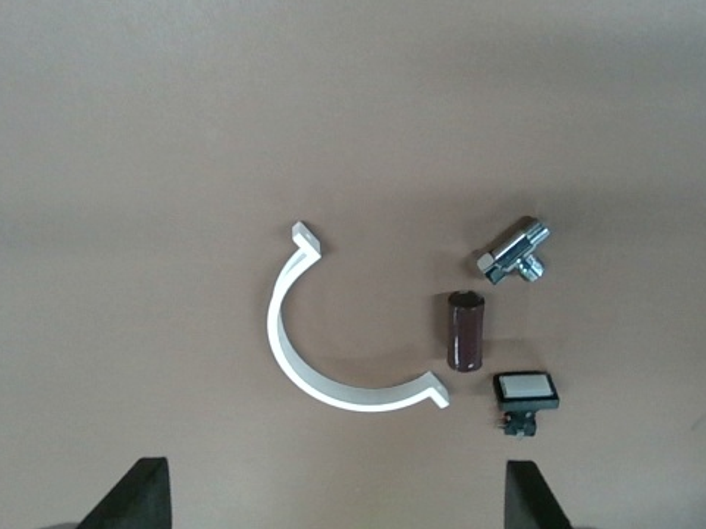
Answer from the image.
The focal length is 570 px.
How much does the wrist need to advance for the fingertips to be even with the white curved clip @ [344, 396] (centimeters)? Reply in plain English. Answer: Close to 32.3 centimetres.
